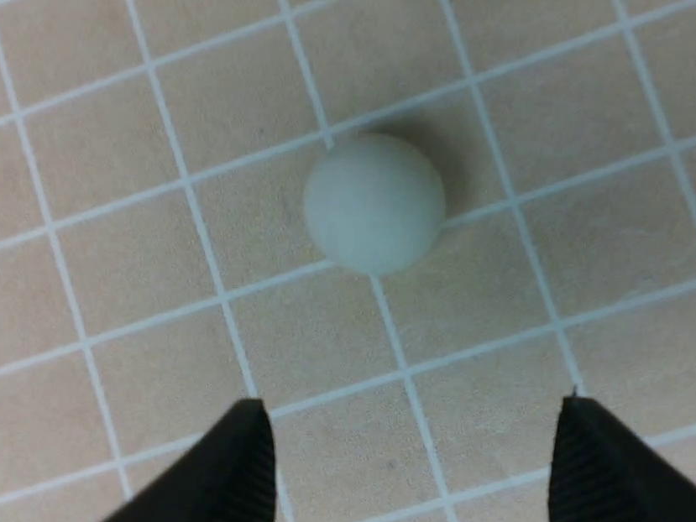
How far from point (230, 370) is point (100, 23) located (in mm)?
120

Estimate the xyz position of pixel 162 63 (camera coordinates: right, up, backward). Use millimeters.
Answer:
(-59, 63, -249)

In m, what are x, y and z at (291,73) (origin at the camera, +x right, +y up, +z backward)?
(-0.018, 0.059, -0.240)

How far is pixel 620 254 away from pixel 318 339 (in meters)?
0.094

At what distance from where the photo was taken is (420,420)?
8.89 inches

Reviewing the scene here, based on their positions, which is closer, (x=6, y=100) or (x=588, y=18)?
(x=588, y=18)

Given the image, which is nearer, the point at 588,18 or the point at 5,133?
the point at 588,18

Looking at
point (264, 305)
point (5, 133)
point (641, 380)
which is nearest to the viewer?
point (641, 380)

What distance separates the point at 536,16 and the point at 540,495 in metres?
0.143

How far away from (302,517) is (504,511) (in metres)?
0.060

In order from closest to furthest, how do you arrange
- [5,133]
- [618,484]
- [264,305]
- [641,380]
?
1. [618,484]
2. [641,380]
3. [264,305]
4. [5,133]

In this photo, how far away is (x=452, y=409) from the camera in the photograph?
22.4 centimetres

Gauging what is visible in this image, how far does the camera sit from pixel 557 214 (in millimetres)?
222

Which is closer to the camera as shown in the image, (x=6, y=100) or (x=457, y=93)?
(x=457, y=93)

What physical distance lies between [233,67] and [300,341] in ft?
0.293

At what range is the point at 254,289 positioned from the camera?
238 mm

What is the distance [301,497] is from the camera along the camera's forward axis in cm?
23.1

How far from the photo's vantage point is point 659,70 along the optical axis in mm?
219

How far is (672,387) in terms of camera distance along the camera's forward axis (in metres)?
0.212

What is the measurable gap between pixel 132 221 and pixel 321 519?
111mm

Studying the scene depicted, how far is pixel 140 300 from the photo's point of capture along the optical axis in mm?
245

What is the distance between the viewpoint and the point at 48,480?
248 millimetres

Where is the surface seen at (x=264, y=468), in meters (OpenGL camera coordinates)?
(-0.012, -0.030, -0.109)
